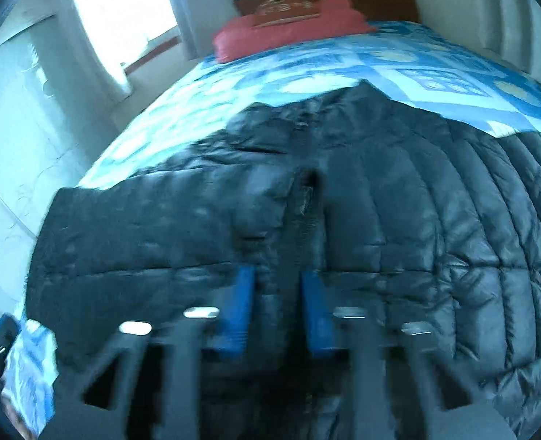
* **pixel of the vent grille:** Not in the image
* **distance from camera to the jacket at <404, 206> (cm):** 14.0
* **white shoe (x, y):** Not in the image
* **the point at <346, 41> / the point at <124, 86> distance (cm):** 172.2
